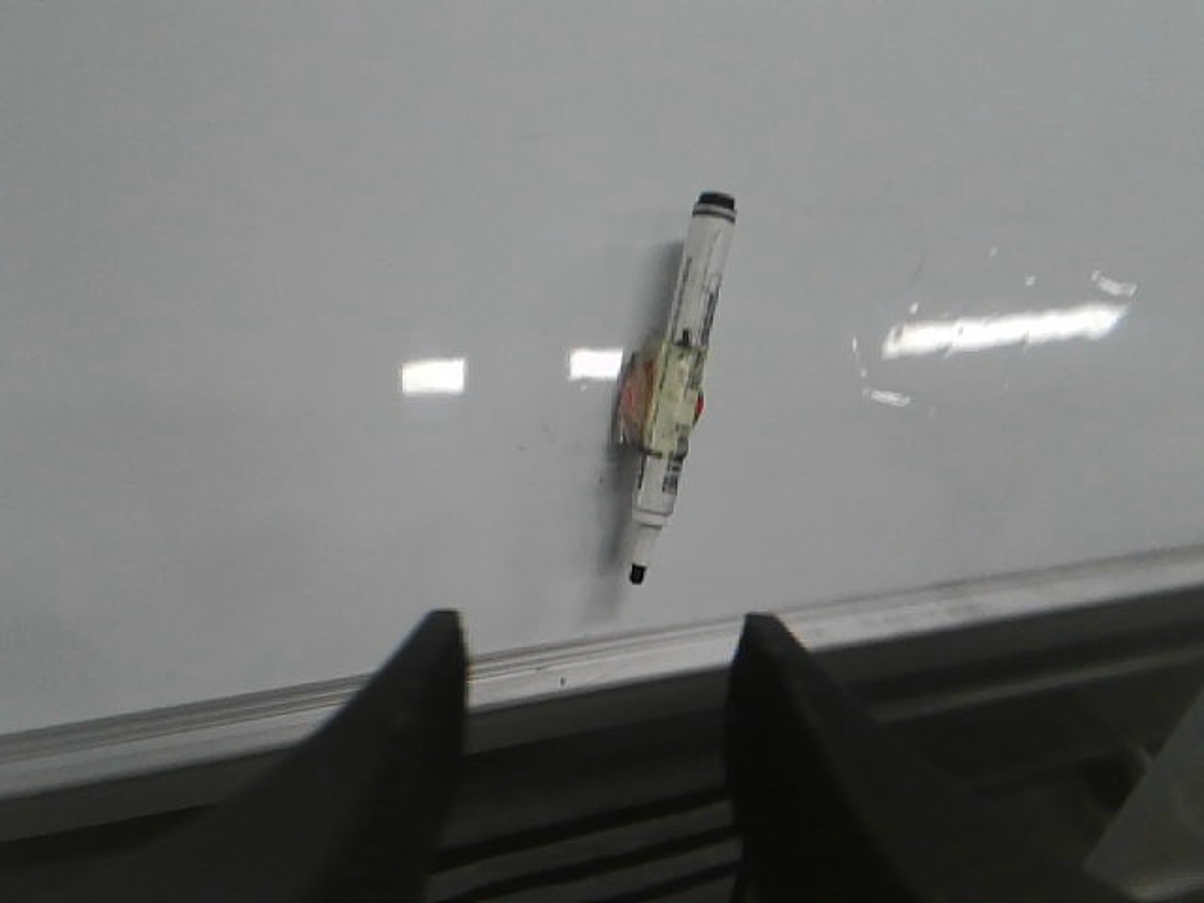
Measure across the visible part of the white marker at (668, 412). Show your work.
Real span ~ 13.5 cm
Edge pixels: (638, 581), (708, 192)
Span in pixels = sqrt((708 - 638)**2 + (581 - 192)**2) = 395 px
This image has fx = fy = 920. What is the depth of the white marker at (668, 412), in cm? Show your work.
Depth = focal length * real span / span in pixels = 920 * 13.5 / 395 = 31.4 cm
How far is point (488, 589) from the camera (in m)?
0.321
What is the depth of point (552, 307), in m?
0.326
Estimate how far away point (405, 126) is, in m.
0.311
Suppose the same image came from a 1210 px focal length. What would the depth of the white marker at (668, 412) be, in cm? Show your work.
Depth = focal length * real span / span in pixels = 1210 * 13.5 / 395 = 41.4 cm
